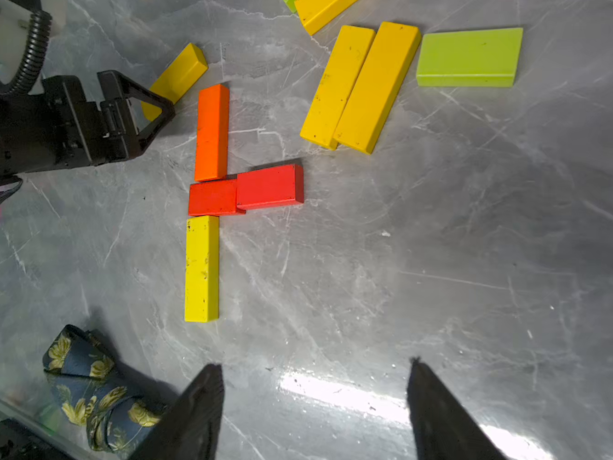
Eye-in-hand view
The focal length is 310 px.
How much does the wrist need to advance for the fingertips to be even with the yellow block at (x=388, y=60)? In cm, please. Use a full sentence.
The approach depth from the fingertips to the yellow block at (x=388, y=60) is about 18 cm.
How much does the wrist need to advance for the fingertips to be even with the yellow bar at (x=354, y=37)? In cm, please. Use a full sentence.
The approach depth from the fingertips to the yellow bar at (x=354, y=37) is about 21 cm.
How much does the wrist need to advance for the fingertips to be even with the short lime green block at (x=465, y=59)? In cm, please. Use a full sentence.
The approach depth from the fingertips to the short lime green block at (x=465, y=59) is about 16 cm.
